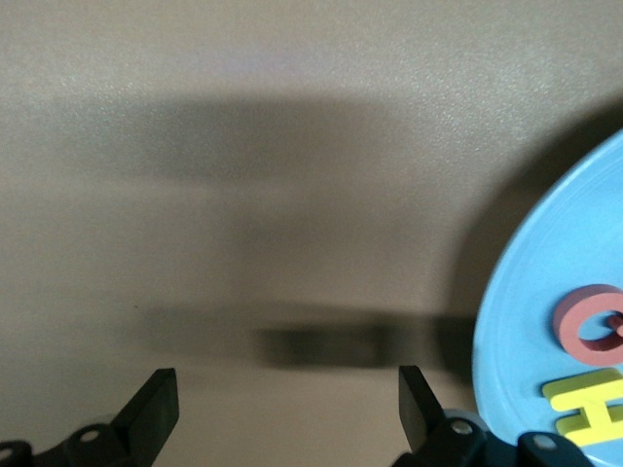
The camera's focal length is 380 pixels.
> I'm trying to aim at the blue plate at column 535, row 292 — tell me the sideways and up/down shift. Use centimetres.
Slide 10.0 cm right and 3.8 cm up.
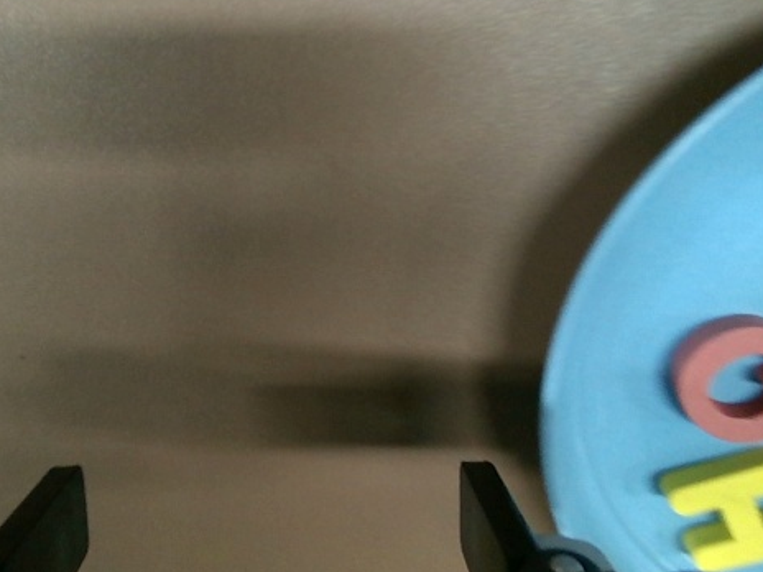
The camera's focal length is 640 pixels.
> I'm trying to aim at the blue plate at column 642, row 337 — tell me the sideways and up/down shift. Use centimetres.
Slide 9.5 cm right and 3.4 cm up.
